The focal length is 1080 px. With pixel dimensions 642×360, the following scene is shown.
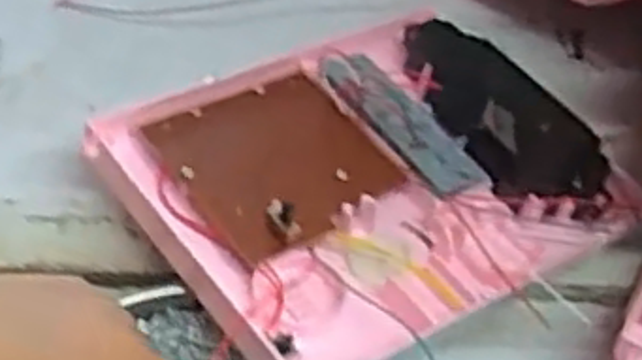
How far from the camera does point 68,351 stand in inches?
10.46

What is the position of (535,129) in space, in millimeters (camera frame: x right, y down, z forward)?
(74, -17, 373)

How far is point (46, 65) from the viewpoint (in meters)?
0.436

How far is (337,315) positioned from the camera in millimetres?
343

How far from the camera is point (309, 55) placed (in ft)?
1.382

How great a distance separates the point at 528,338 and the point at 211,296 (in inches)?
4.81

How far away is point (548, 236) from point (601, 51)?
0.384 ft

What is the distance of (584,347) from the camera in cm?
38.3

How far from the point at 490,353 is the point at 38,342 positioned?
175 mm

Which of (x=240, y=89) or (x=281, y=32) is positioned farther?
(x=281, y=32)

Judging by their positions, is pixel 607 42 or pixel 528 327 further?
pixel 607 42

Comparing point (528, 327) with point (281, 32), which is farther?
point (281, 32)

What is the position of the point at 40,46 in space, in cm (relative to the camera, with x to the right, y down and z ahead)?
(-11.4, -5.4, 44.3)

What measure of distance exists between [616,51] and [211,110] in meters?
0.181

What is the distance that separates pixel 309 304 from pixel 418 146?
79 millimetres

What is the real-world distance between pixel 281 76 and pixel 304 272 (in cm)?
9.2

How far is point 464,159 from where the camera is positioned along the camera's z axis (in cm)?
39.5

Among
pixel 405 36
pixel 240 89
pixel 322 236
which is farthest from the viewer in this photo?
pixel 405 36

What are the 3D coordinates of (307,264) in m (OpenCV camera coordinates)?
(-0.004, 0.028, 0.356)

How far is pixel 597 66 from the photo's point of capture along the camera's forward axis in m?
0.465

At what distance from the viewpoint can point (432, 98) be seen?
1.340 ft

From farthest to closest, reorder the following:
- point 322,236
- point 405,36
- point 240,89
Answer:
1. point 405,36
2. point 240,89
3. point 322,236

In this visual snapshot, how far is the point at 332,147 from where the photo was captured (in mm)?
397
